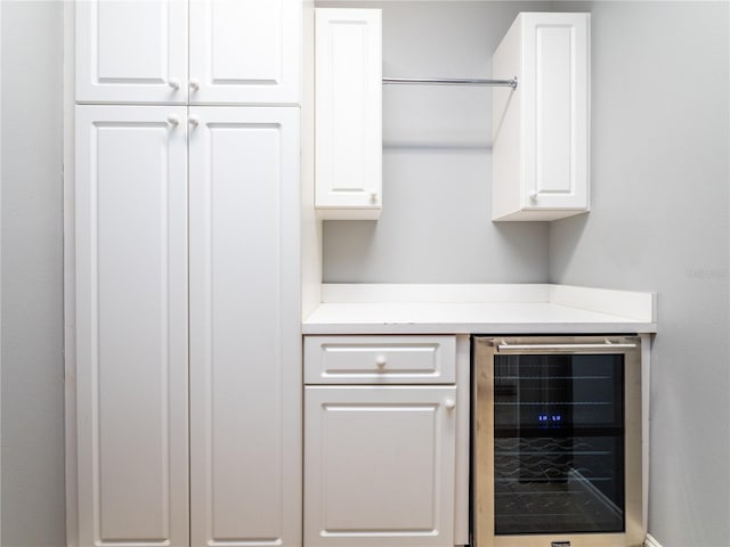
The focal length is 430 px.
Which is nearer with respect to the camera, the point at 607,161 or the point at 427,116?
the point at 607,161

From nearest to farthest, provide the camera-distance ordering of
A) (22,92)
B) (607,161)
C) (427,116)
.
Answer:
(22,92)
(607,161)
(427,116)

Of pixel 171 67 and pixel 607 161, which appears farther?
pixel 607 161

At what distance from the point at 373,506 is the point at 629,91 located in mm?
1728

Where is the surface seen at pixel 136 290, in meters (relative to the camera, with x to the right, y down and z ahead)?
(-0.76, 0.05, 1.43)

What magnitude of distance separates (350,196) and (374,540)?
1.28 metres

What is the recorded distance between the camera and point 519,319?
1.53 metres

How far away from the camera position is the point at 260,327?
1.44 meters

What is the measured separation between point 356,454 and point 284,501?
11.5 inches

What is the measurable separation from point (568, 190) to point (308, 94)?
3.70 feet

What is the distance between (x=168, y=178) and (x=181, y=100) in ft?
0.85

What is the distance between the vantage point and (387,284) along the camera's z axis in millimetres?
2160

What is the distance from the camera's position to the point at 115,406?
1.44 meters

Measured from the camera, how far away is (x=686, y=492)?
133 centimetres

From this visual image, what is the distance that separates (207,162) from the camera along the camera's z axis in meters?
1.43

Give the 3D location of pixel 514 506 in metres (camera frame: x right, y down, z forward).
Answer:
(0.52, 0.81, 1.50)

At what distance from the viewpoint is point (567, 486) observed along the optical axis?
1.51 metres

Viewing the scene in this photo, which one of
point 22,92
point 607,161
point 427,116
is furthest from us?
point 427,116

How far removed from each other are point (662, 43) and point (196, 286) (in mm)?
1711

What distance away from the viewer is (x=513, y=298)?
2.17m

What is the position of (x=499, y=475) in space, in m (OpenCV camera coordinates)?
(0.46, 0.70, 1.49)

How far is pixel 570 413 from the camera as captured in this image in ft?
4.90
